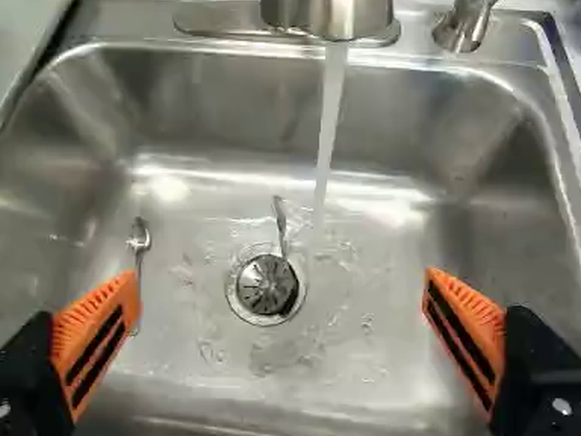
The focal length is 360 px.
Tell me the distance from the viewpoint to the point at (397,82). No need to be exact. 16 inches
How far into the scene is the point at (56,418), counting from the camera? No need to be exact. 5 inches
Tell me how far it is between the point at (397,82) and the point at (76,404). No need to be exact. 16 inches
